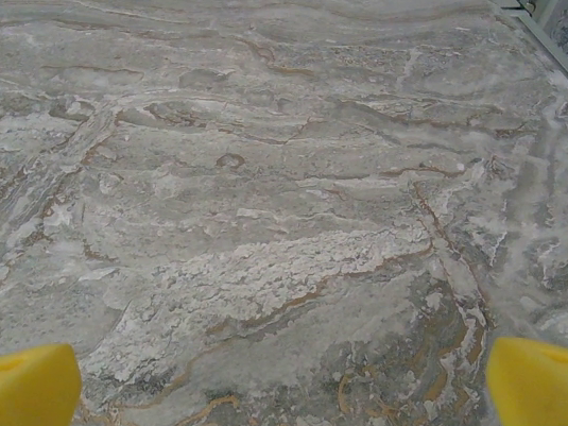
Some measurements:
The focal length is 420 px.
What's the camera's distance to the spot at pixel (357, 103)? I'd estimate 25.7 centimeters.
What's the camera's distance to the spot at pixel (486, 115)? I'd estimate 25.6 centimeters.
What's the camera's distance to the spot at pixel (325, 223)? I'd estimate 19.8 centimeters.
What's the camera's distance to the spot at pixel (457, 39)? I'd estimate 31.0 centimeters.
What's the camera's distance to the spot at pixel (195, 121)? I'd estimate 24.0 centimeters.
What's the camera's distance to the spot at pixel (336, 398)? I'd estimate 15.0 centimeters.
